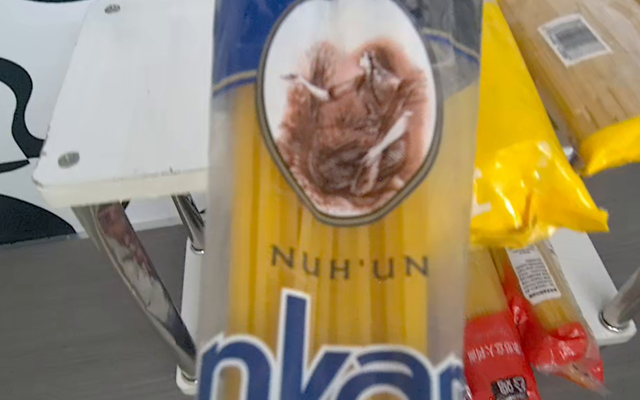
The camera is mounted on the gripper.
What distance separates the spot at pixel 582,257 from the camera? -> Measured from the camera, the spot at pixel 582,257 is 21.8 in away.
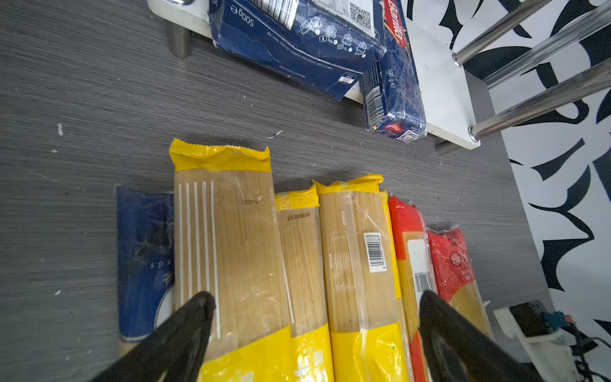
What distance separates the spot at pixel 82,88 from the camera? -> Measured from the camera, the spot at pixel 82,88 is 7.5 in away.
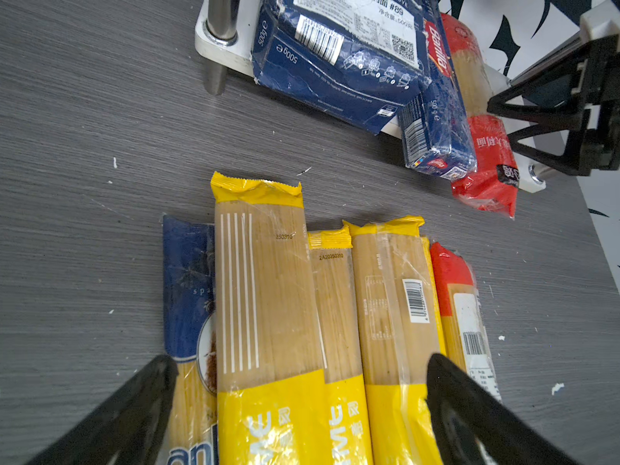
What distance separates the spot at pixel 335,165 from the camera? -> Measured from the camera, the spot at pixel 335,165 is 12.9 in away.
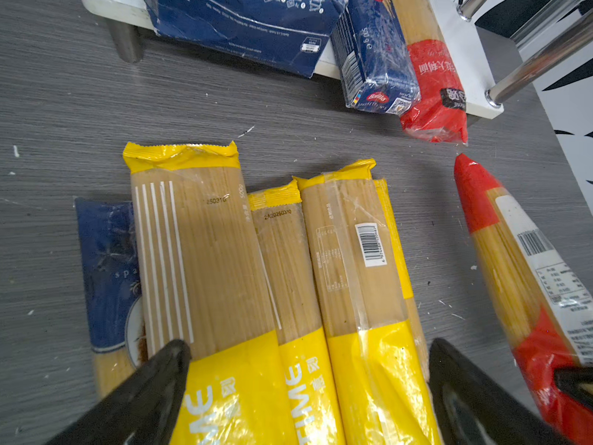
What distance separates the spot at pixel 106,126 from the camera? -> Measured from the camera, the spot at pixel 106,126 is 9.1 in away.
